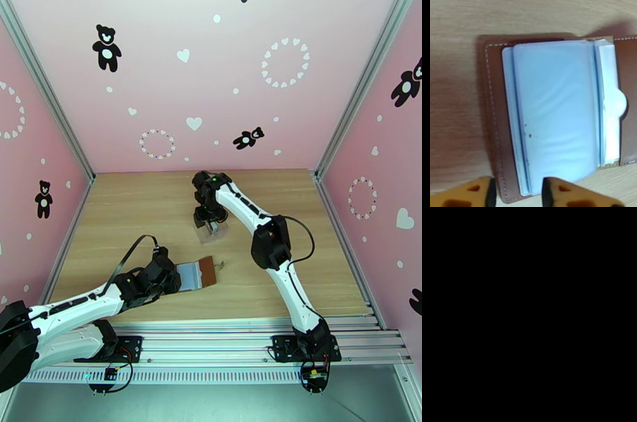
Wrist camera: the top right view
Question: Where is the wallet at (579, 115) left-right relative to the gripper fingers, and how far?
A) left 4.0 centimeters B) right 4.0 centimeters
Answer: B)

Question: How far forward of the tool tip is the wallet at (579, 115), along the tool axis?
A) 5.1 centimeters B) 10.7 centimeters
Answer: A)

